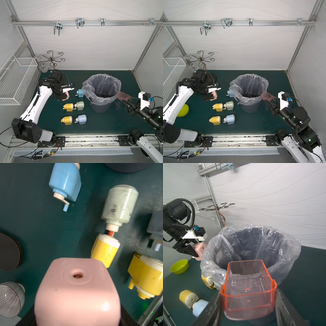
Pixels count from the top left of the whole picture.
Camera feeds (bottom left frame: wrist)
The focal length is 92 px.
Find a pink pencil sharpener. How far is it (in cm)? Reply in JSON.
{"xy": [77, 290], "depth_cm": 6.0}
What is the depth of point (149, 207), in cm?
23.9
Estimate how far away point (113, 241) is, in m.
0.188
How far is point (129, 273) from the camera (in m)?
0.271
